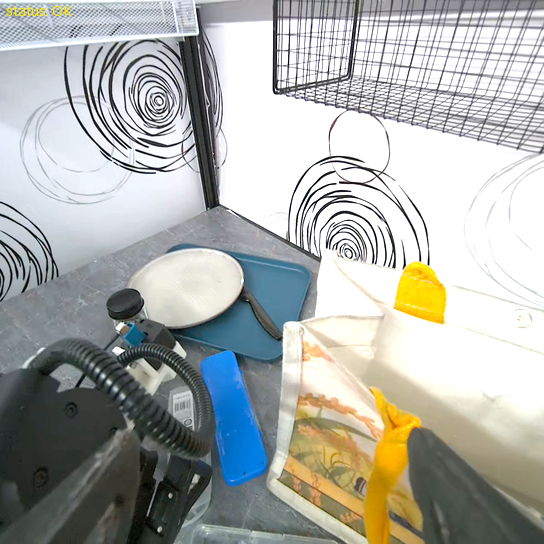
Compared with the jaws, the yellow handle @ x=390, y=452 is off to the right.
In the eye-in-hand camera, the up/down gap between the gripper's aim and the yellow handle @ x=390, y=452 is 7.0 cm down.
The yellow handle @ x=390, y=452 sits 16.7 cm from the camera.
